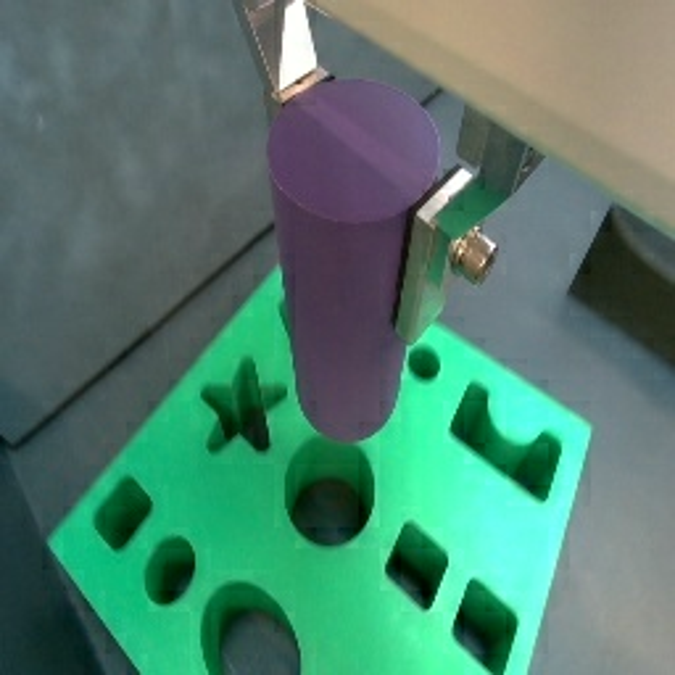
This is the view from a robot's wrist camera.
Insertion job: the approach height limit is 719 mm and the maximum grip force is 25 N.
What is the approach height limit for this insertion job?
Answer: The approach height limit is 719 mm.
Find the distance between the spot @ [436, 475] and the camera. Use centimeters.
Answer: 24.2
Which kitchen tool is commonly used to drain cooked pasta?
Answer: A colander
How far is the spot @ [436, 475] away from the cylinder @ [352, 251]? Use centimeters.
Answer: 16.1
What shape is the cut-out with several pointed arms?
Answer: It is shaped like a star.
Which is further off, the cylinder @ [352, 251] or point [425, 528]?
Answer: point [425, 528]
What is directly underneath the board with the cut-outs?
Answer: The board is resting on a dark grey surface.
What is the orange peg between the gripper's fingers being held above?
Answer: The peg is purple; it's above a green board.
